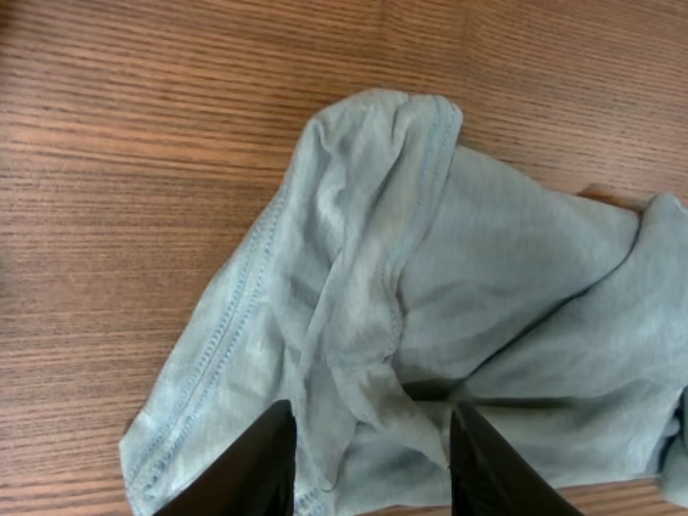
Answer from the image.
Estimate the camera's range to the point at (x=290, y=326).
=> It's roughly 17.2 cm from the lens.
So how far away from us is the point at (x=75, y=479) in this picture?
=> Close to 18.6 cm.
How far from the camera would you say the point at (x=155, y=101) is?
=> I'd estimate 16.5 cm.
What's the z-distance of the point at (x=429, y=136) from the camera?
=> The point at (x=429, y=136) sits about 16.3 cm away.
